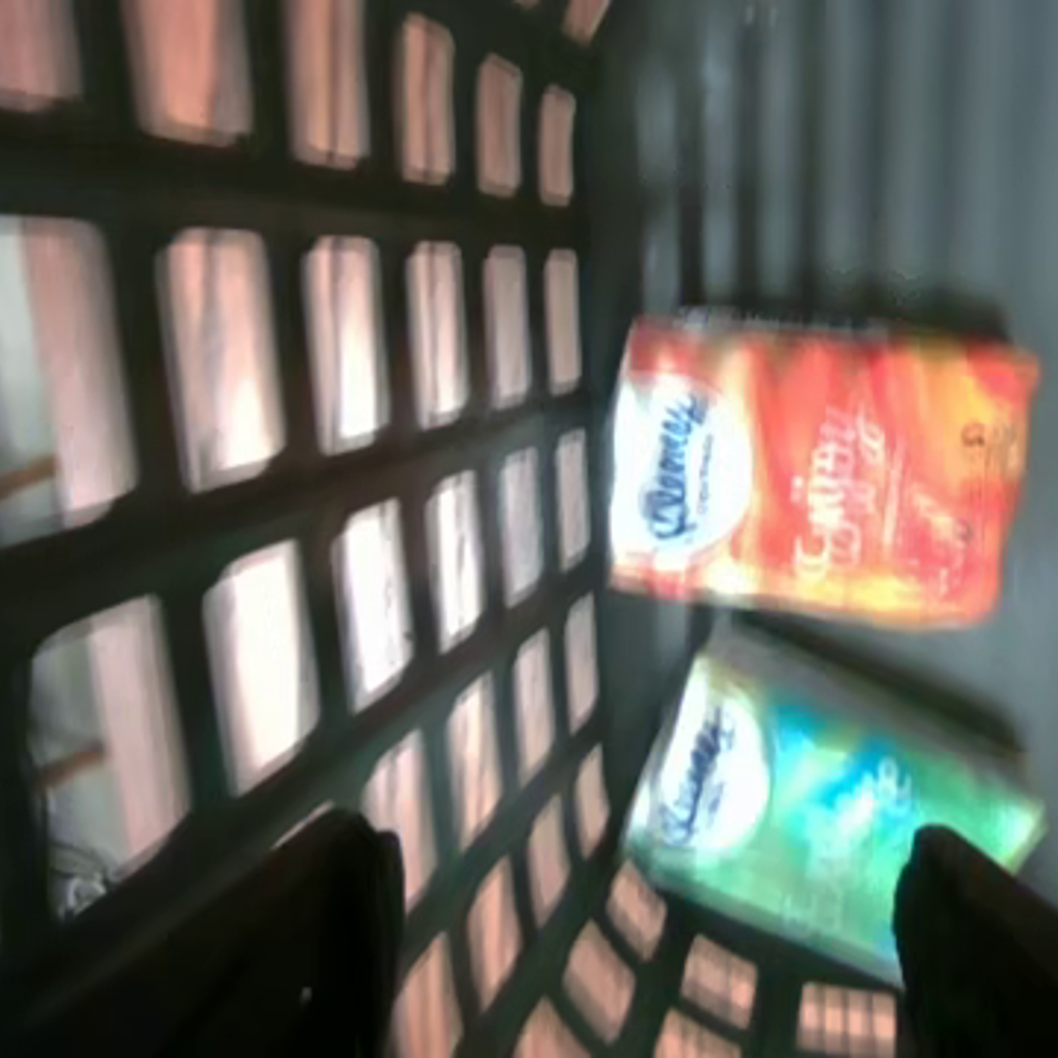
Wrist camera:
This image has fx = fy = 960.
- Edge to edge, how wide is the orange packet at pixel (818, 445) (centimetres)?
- About 5.2 cm.
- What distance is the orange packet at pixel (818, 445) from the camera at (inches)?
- About 6.9 in.
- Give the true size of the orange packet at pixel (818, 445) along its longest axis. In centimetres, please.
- About 7.5 cm.
